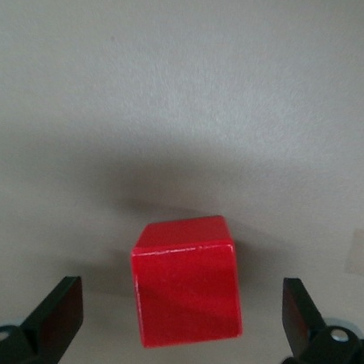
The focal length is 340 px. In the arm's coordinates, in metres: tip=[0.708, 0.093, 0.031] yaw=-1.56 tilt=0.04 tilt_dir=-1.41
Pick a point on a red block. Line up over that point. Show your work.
Red block: at (184, 280)
Going straight down, the gripper lands at: (183, 285)
Offset right in the picture: about 0.001 m
Offset up in the picture: about 0.003 m
Picture right, in the arm's axes = (cos(yaw), sin(yaw)) = (cos(-1.56), sin(-1.56)) = (0.011, -1.000)
Picture up, in the arm's axes = (-sin(yaw), cos(yaw)) = (1.000, 0.011)
Move = offset right * picture right + offset up * picture up = 0.001 * (0.011, -1.000) + 0.003 * (1.000, 0.011) = (0.003, -0.001) m
Target = tip + move = (0.708, 0.093) + (0.003, -0.001) = (0.711, 0.092) m
Length of the move = sqrt(0.003^2 + (-0.001)^2) = 0.003 m
Already lined up (within 0.02 m)? 0.003 < 0.02, so yes
